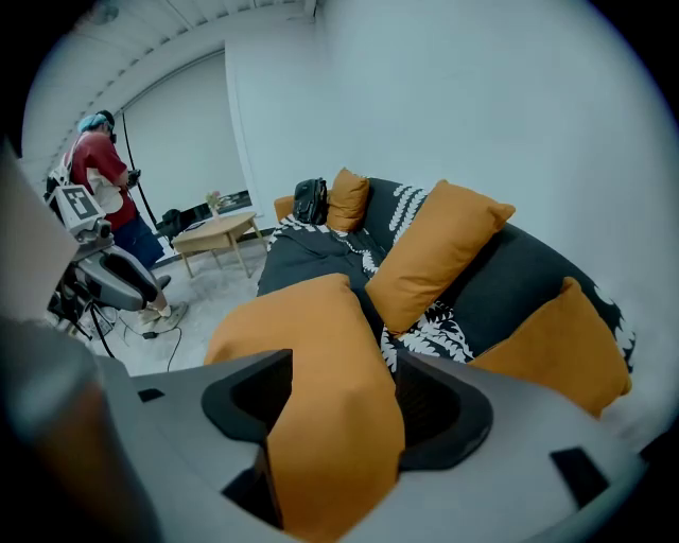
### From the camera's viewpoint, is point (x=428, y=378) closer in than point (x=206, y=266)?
Yes

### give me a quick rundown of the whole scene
It's a pale-walled room with a dark sofa patterned in white leaf shapes, with orange cushions and a black bag on it. A small wooden table with a plant or flowers stands near a covered window. On the left, a person in a red and white top and dark shorts stands next to some equipment.

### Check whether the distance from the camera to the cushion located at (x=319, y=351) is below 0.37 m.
Yes

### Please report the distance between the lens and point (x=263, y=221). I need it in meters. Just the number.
1.83

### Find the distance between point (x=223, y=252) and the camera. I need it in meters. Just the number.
1.72

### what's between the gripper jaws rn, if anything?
An orange cushion

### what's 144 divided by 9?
144 divided by 9 is 16.

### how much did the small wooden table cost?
I can't tell the table's price from a photo.

